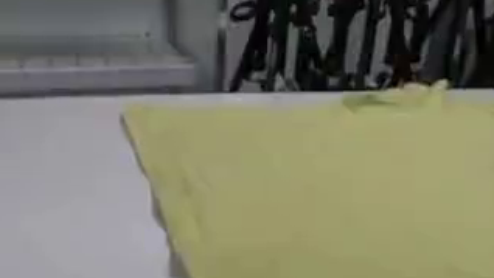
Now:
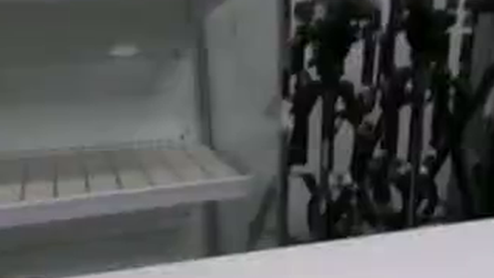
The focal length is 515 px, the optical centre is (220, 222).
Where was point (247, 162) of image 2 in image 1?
[198, 56]
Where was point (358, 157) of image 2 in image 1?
[301, 58]
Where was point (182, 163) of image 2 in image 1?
[143, 55]
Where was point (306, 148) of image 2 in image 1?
[265, 52]
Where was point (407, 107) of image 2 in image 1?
[359, 19]
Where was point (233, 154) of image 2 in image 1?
[188, 48]
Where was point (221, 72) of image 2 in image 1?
out of view
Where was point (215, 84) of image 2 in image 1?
out of view
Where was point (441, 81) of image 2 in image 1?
out of view
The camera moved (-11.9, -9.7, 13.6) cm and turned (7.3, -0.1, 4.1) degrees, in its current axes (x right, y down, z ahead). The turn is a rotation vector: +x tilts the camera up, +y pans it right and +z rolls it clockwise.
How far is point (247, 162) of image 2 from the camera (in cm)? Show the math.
Match in image 1: (198, 56)
Lens distortion: small
Without the rotation = (198, 56) rotated by (-7.3, 0.1, -4.1) degrees = (190, 128)
Parallax in x = 190 - 247 = -57 px
Pixels from centre = 190 - 220 = -30 px
Depth = (focal length * move right - pixels from centre * move ahead) / parallax = (515 * (-11.9) - (-30) * 13.6) / (-57) = (-6128.5 - (-408)) / (-57) = -5720.5 / (-57) = 100.4 cm
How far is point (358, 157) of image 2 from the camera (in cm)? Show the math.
Match in image 1: (301, 58)
Lens distortion: small
Without the rotation = (301, 58) rotated by (-7.3, 0.1, -4.1) degrees = (290, 123)
Parallax in x = 290 - 358 = -68 px
Pixels from centre = 290 - 220 = 70 px
Depth = (focal length * move right - pixels from centre * move ahead) / parallax = (515 * (-11.9) - 70 * 13.6) / (-68) = (-6128.5 - 952) / (-68) = -7080.5 / (-68) = 104.1 cm
